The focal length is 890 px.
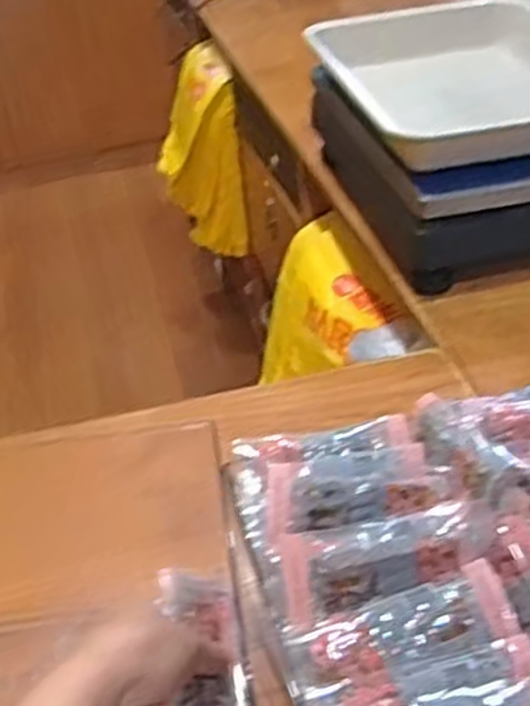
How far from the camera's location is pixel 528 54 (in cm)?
90.9

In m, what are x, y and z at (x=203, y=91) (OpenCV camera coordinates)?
(-0.115, -0.479, 1.628)

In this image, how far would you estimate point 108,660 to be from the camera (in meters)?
0.384

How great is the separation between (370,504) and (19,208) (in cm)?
250.6

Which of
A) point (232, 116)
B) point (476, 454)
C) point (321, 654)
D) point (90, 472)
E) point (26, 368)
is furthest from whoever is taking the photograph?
point (26, 368)

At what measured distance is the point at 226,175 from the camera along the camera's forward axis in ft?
5.400

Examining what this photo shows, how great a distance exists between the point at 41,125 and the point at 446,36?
2.019 meters

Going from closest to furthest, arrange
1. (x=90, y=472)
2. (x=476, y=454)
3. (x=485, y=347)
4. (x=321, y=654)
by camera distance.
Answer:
(x=321, y=654)
(x=476, y=454)
(x=90, y=472)
(x=485, y=347)

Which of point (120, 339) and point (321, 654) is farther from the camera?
point (120, 339)

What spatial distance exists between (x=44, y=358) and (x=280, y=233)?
85.6 centimetres

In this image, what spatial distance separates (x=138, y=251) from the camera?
243.9cm

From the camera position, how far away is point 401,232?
0.849 meters

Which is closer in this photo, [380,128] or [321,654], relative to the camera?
[321,654]

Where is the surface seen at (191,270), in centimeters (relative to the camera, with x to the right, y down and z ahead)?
(-19.0, -21.2, 226.8)

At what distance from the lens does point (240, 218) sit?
66.85 inches

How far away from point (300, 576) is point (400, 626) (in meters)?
0.044

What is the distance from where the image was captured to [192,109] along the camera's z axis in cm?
165.0

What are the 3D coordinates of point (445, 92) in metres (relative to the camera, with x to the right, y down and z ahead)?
(0.188, -0.274, 0.961)

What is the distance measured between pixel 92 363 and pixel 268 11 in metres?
0.878

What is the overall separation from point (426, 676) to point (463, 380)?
41.9 cm

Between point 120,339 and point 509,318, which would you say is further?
point 120,339

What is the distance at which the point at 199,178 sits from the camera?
1.629 meters

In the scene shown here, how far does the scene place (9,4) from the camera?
2549mm
